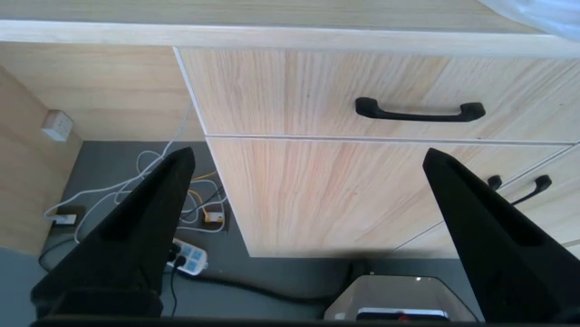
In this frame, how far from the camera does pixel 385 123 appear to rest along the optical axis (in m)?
0.32

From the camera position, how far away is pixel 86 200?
3.202 ft

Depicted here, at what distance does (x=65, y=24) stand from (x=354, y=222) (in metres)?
0.54

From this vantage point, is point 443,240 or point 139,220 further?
point 443,240

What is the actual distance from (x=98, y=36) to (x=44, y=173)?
931 millimetres

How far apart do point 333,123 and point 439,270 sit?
2.827ft

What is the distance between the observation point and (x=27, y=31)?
21.0 centimetres

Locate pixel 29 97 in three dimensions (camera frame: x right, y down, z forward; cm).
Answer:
(-73.9, -19.8, 85.9)

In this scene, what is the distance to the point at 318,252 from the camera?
33.69 inches

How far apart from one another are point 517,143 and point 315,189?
0.26 m

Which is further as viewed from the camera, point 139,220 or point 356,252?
point 356,252

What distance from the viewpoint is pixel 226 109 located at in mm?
293

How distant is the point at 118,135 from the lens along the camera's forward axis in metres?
1.05

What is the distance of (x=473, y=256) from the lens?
0.10 meters

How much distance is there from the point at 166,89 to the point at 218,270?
21.94 inches

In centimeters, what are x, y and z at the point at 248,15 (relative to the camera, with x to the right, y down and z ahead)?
(-2.9, -10.8, 21.5)

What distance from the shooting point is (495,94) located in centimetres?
28.0

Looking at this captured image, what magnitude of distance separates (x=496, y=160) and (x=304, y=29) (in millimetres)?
325

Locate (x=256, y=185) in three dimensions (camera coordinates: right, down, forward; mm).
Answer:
(-50, 27, 449)

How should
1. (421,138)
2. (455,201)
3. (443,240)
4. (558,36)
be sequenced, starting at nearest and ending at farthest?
(455,201) → (558,36) → (421,138) → (443,240)

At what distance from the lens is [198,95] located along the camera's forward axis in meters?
0.28

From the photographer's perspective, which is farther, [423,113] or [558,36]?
[423,113]

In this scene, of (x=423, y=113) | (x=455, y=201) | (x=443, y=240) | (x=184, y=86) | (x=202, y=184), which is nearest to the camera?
(x=455, y=201)
